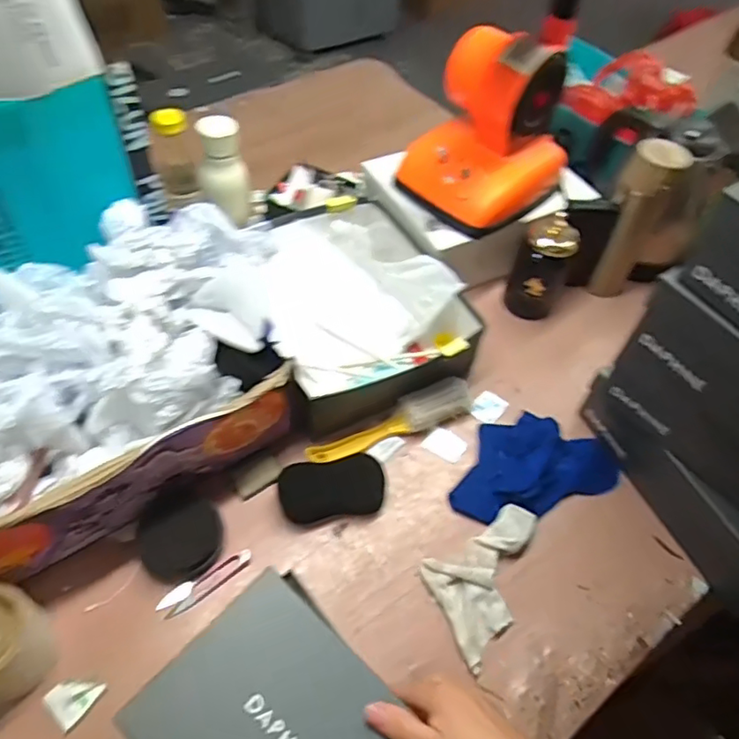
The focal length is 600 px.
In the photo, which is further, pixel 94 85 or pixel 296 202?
pixel 296 202

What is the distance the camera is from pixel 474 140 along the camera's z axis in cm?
82.4

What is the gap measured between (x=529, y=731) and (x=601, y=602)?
6.14 inches

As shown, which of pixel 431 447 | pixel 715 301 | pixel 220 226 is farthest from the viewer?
pixel 431 447

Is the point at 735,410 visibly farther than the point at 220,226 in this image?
No

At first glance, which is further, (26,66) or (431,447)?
(431,447)

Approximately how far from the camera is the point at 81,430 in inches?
23.88

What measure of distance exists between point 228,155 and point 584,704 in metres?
0.74

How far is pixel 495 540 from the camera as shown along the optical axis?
26.41 inches

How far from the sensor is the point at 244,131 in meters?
1.25

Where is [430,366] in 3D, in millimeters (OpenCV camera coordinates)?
(80, -4, 780)

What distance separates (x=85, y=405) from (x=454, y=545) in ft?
1.41

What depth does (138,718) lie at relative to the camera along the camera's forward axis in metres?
0.45

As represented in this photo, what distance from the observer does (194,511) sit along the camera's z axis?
67.4 cm

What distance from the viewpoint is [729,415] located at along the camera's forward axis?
0.56 m

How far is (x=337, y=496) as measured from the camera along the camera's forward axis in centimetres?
70.6

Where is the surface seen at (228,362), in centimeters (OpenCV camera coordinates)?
(-15.2, -0.7, 64.3)

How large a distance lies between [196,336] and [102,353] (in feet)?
0.33

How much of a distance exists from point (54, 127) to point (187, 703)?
565 millimetres

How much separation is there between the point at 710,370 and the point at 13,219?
729mm

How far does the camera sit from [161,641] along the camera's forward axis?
2.008 ft

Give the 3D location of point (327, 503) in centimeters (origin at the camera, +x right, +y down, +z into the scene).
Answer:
(-4.9, 15.9, 70.3)

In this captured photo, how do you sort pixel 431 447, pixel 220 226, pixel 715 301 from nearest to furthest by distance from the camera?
pixel 715 301, pixel 220 226, pixel 431 447
